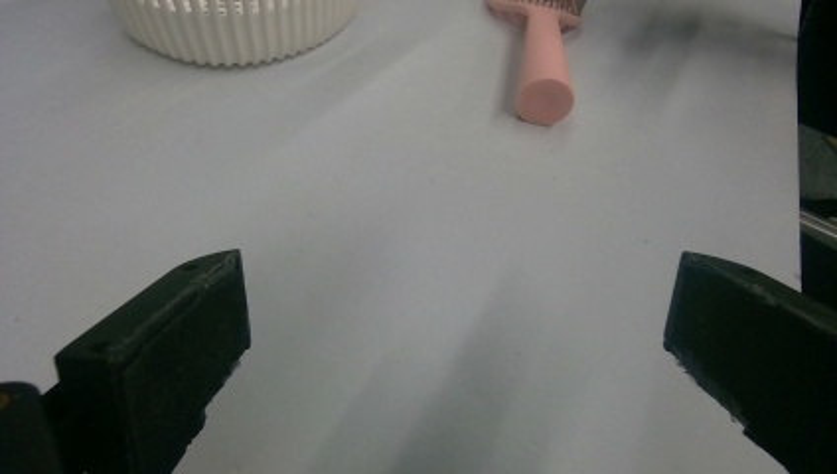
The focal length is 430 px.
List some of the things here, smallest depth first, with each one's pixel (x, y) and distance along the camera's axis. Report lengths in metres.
white plastic basket: [200, 32], 0.216 m
pink hairbrush: [545, 93], 0.231 m

